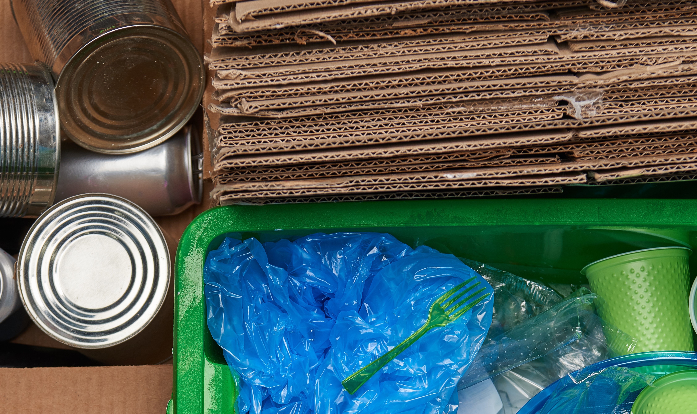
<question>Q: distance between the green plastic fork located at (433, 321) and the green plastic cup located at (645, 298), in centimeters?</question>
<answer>10.9</answer>
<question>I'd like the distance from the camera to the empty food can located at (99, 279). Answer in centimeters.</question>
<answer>32.8</answer>
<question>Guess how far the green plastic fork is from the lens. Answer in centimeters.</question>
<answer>28.3</answer>
